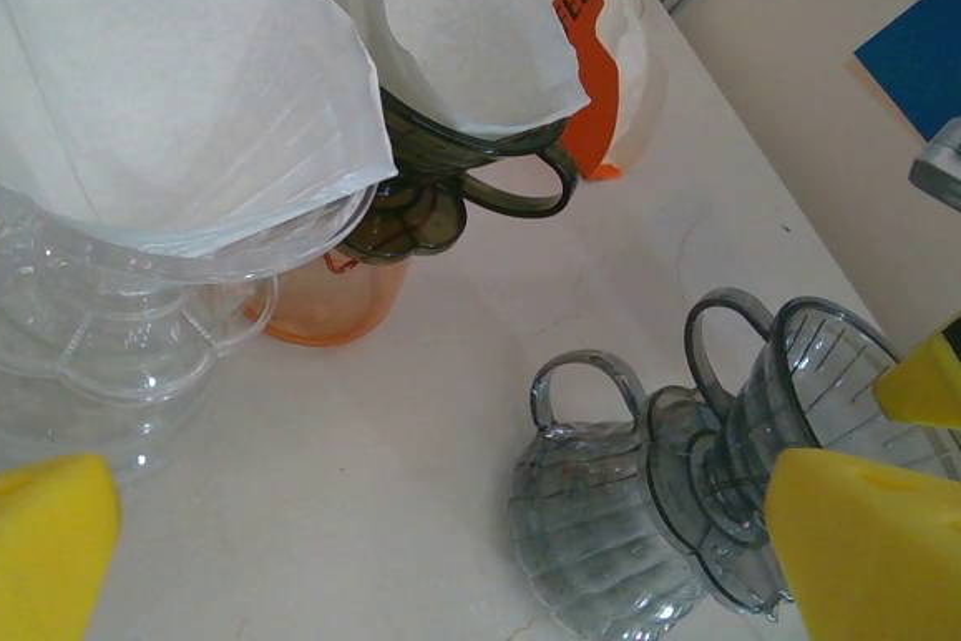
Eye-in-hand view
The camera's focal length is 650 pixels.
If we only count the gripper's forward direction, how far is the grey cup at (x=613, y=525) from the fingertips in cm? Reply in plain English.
Close to 12.8 centimetres.
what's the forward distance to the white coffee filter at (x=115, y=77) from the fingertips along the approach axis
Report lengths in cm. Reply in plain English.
Approx. 10.6 centimetres.
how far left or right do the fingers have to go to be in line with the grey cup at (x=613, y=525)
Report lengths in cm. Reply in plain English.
Probably 7.5 centimetres right.
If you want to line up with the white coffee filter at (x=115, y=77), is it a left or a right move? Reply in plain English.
Left!
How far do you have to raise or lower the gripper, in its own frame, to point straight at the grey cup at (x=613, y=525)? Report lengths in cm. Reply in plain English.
Move 15.6 centimetres down.
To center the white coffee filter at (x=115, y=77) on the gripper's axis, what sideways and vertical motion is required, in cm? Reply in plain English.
Go 8.7 centimetres left and 3.7 centimetres up.
